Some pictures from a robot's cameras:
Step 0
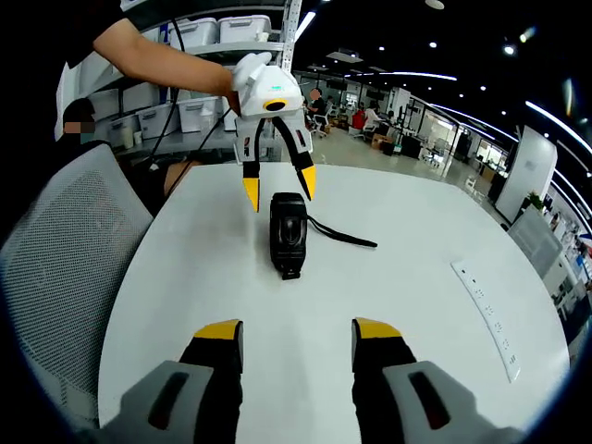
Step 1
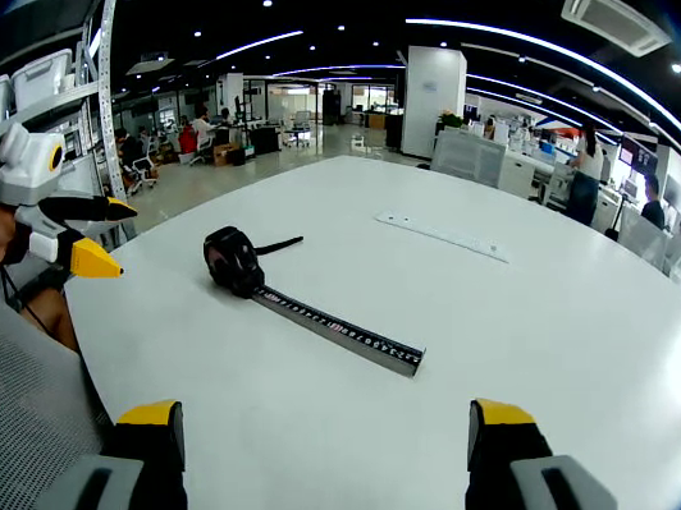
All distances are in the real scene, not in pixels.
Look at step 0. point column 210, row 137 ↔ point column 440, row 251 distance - 115.1 centimetres
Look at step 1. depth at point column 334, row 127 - 597.9 centimetres
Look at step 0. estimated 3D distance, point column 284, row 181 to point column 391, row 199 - 28.5 centimetres
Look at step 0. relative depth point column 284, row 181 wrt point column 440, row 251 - 14.4 centimetres
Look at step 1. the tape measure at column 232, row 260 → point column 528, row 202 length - 100.2 centimetres
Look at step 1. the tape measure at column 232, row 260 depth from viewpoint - 32.4 centimetres
